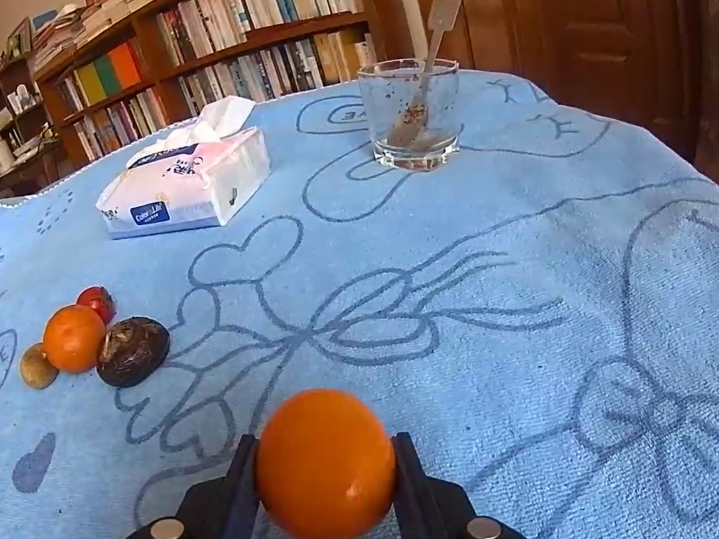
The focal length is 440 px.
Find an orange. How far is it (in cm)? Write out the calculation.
Position in the image: (327, 463)
Endpoints: (256, 466), (395, 466)
Size in the image = 395 − 256 = 139 px
Real size ≈ 3.5 cm
Depth = focal length × real size ÷ size in the image = 440 × 3.5 ÷ 139 = 11.1 cm
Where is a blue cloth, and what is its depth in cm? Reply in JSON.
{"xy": [588, 341], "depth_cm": 15.4}
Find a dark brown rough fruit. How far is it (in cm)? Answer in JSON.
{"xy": [137, 344], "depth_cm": 20.3}
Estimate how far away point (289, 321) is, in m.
0.212
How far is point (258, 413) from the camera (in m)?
0.176
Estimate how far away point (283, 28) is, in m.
1.033
